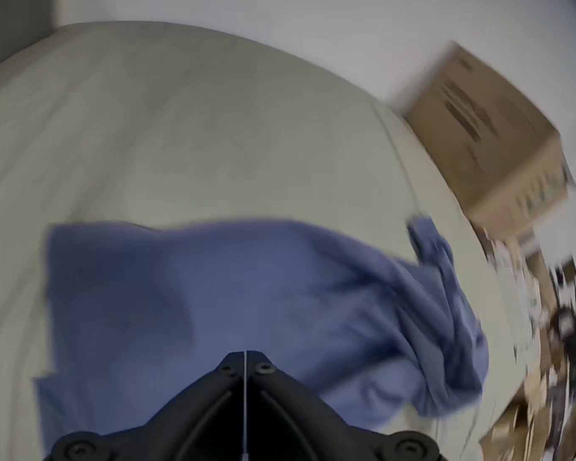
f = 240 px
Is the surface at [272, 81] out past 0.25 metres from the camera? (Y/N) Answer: Y
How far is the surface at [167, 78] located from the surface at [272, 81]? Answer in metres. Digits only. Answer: 0.229
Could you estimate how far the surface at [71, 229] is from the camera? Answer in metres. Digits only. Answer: 0.138
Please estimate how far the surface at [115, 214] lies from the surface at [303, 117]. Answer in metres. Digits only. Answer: 0.353
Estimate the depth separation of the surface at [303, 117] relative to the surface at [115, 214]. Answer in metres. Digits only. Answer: 0.242
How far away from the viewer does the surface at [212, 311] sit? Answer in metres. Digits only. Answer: 0.166
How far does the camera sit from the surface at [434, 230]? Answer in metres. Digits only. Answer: 0.421
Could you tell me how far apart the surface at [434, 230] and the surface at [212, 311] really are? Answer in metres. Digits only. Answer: 0.433
